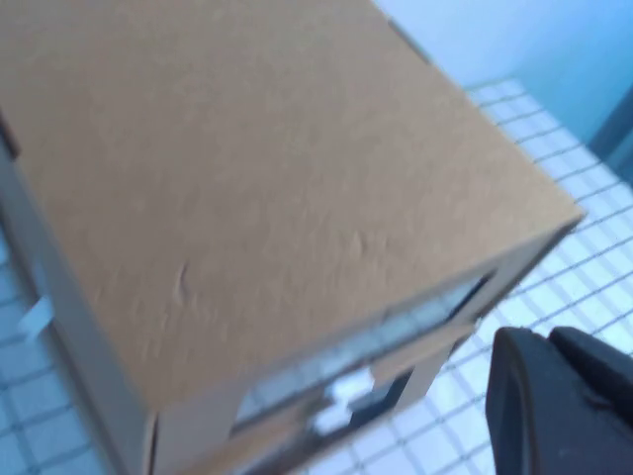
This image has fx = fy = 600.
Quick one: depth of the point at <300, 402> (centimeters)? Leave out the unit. 36.2
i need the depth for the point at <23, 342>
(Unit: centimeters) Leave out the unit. 51.4
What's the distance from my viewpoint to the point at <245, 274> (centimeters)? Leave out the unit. 28.3
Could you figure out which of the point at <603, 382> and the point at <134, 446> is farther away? point at <134, 446>
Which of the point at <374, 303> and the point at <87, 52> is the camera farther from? point at <87, 52>
